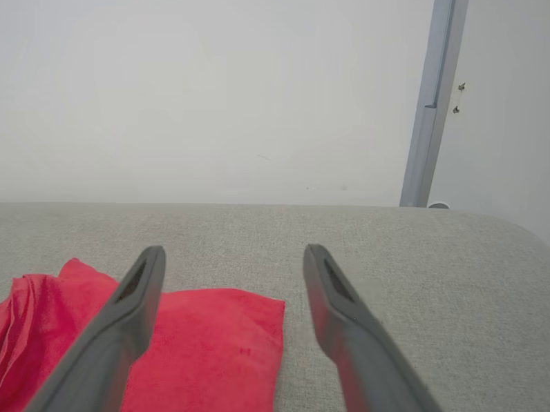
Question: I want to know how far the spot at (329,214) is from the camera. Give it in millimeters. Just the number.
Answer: 458

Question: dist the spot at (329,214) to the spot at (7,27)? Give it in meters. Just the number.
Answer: 0.633

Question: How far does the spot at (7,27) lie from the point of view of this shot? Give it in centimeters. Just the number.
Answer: 51.9

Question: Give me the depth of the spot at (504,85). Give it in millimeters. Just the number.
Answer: 606

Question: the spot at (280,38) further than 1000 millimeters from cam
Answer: No.

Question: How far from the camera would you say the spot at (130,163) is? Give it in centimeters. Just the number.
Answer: 65.6

